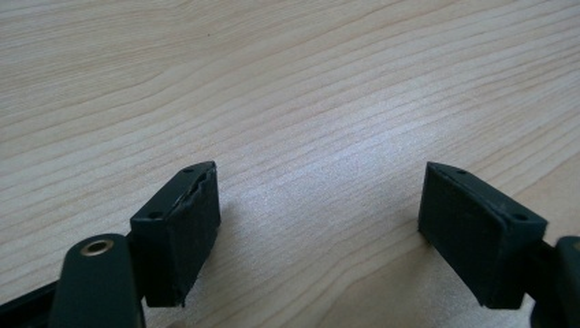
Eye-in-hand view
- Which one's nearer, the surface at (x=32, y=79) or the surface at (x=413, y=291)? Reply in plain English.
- Looking at the surface at (x=32, y=79) and the surface at (x=413, y=291), the camera sits closer to the surface at (x=413, y=291).
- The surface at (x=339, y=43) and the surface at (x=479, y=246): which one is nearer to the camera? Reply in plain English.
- Of the surface at (x=339, y=43) and the surface at (x=479, y=246), nearest the camera position is the surface at (x=479, y=246).
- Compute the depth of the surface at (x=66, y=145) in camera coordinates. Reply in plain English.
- The estimated depth of the surface at (x=66, y=145) from the camera is 12.2 centimeters.
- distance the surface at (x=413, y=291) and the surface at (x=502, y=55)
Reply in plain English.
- The real-world distance between the surface at (x=413, y=291) and the surface at (x=502, y=55) is approximately 12.7 centimeters.
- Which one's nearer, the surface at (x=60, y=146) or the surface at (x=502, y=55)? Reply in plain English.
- In the depth comparison of the surface at (x=60, y=146) and the surface at (x=502, y=55), the closer one is the surface at (x=60, y=146).
